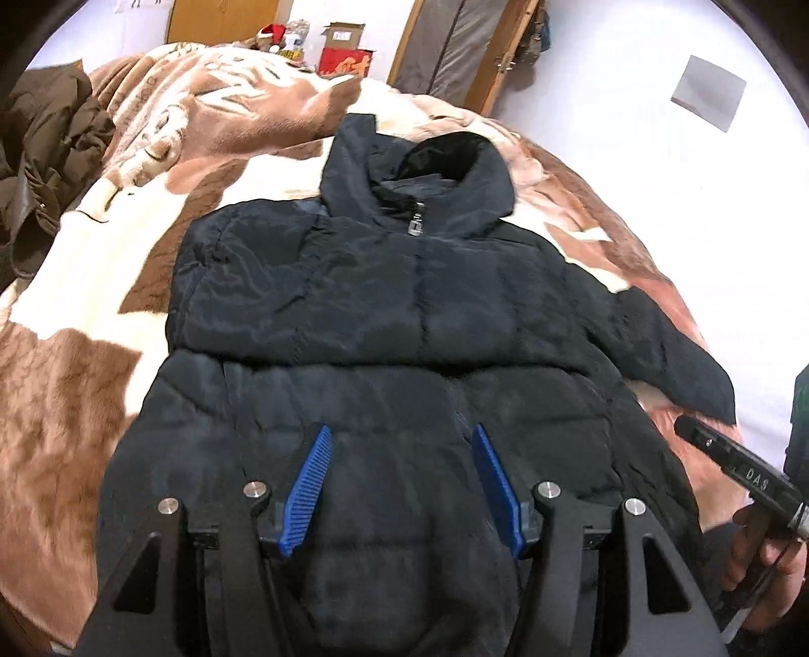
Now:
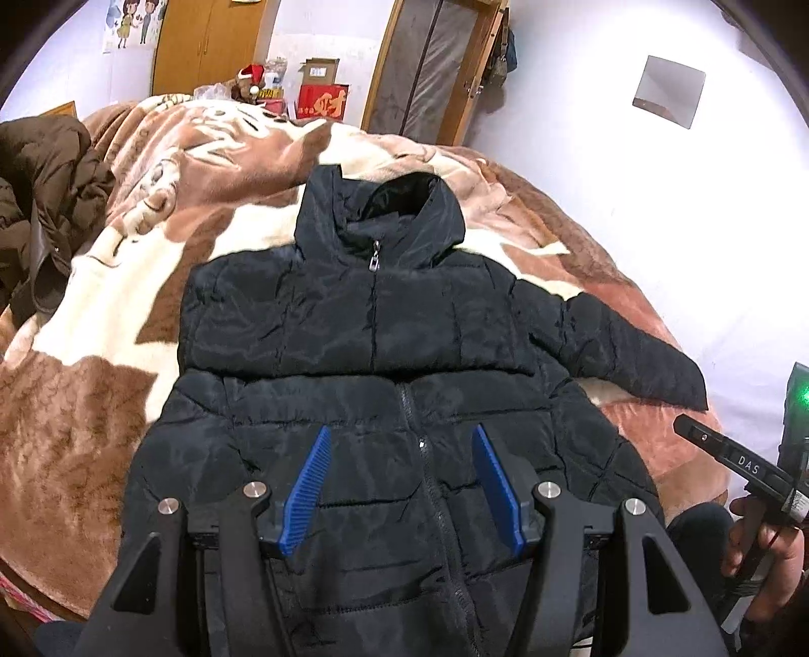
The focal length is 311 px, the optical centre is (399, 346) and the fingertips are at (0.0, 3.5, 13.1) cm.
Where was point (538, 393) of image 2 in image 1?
[596, 397]
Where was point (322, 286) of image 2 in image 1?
[357, 249]
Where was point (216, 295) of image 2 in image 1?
[219, 254]
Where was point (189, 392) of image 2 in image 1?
[178, 382]
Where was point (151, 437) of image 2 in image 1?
[130, 436]
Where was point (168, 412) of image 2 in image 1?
[150, 407]
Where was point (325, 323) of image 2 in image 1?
[360, 297]
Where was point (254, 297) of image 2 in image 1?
[269, 259]
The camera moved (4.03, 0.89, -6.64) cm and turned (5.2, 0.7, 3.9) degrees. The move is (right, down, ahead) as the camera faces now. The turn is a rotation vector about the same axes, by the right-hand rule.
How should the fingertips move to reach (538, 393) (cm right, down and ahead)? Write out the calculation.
Same point in image 1: (596, 397)
Lens distortion: too large to triangulate
Depth ≈ 32.7 cm
Right of the camera ≈ 15.8 cm
Down from the camera ≈ 5.3 cm
From the fingertips = (right, down, depth) - fingertips = (15.8, 5.3, 32.7) - (0.0, 3.5, 13.1) = (15.8, 1.8, 19.6) cm
Is that point where the fingertips would close? no
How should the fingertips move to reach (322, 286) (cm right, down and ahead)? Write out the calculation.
Same point in image 1: (357, 249)
Lens distortion: small
Without the rotation = (357, 249) rotated by (-5.2, -0.7, -3.9) degrees = (349, 282)
Shift in x = 349 - 322 = 27 px
Pixels from centre = 349 - 399 = -50 px
Depth = (focal length * move right - pixels from centre * move ahead) / shift = (311 * 4.03 - (-50) * (-6.64)) / 27 = (1253.33 - 332) / 27 = 921.33 / 27 = 34.1 cm
Right of the camera ≈ -8.7 cm
Down from the camera ≈ -6.9 cm
From the fingertips = (right, down, depth) - fingertips = (-8.7, -6.9, 34.1) - (0.0, 3.5, 13.1) = (-8.7, -10.4, 21.0) cm
Is that point where the fingertips would close? no
